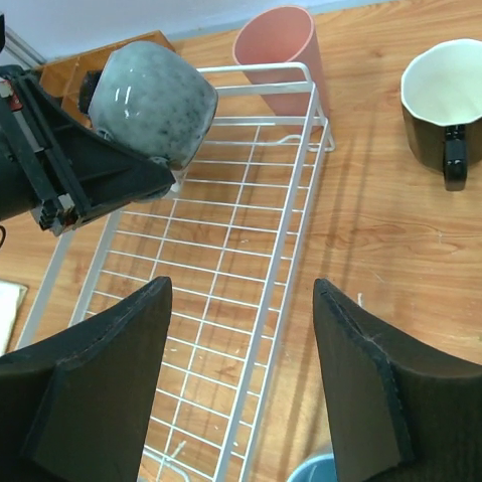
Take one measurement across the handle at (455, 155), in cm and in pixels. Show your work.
Actual size ≈ 5.3 cm
Edges: (455, 125), (455, 190)
Size in the image = 190 - 125 = 65 px
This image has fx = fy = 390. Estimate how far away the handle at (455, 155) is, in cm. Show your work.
Depth = focal length × actual size / size in the image = 390 × 5.3 / 65 = 31.8 cm
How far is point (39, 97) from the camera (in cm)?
25.9
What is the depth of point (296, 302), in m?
0.42
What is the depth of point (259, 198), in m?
0.48
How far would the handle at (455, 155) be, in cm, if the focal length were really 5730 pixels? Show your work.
Depth = focal length × actual size / size in the image = 5730 × 5.3 / 65 = 467.2 cm
